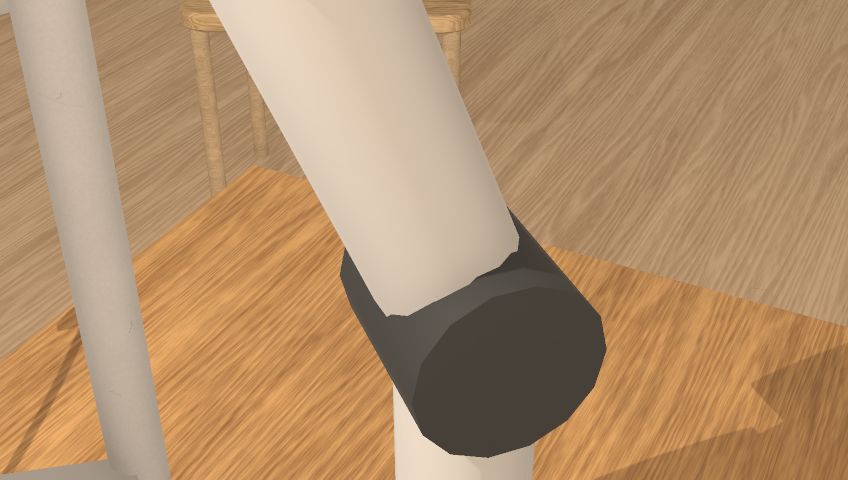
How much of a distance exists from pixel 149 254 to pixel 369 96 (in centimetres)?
51.9

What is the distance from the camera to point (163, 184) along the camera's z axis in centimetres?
216.8

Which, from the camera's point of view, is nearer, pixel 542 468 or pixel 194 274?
pixel 542 468

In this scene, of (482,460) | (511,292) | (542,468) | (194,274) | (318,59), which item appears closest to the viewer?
(318,59)

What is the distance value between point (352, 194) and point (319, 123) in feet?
0.101

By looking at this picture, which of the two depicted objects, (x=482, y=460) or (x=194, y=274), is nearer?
(x=482, y=460)

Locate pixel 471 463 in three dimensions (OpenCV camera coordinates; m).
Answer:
(0.019, 0.091, 0.463)

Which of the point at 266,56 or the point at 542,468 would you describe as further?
the point at 542,468

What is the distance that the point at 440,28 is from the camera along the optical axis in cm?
167.4

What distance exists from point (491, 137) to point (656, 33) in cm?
67.5

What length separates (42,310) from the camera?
1838 mm

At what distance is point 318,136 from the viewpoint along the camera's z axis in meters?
0.365

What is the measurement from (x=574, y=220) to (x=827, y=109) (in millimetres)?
728

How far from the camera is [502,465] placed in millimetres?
469

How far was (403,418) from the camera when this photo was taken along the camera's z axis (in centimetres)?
47.0

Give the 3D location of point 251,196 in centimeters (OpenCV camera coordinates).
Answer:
(-13.7, -3.5, 90.4)

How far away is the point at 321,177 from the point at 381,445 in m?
0.320

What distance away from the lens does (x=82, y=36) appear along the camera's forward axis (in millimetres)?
240

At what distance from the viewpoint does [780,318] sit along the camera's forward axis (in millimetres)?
768

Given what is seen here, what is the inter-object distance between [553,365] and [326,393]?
30.2cm

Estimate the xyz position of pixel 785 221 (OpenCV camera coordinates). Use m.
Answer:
(0.652, -0.033, 2.047)

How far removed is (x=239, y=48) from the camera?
353 mm

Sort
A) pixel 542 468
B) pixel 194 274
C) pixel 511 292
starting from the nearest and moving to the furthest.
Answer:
pixel 511 292
pixel 542 468
pixel 194 274
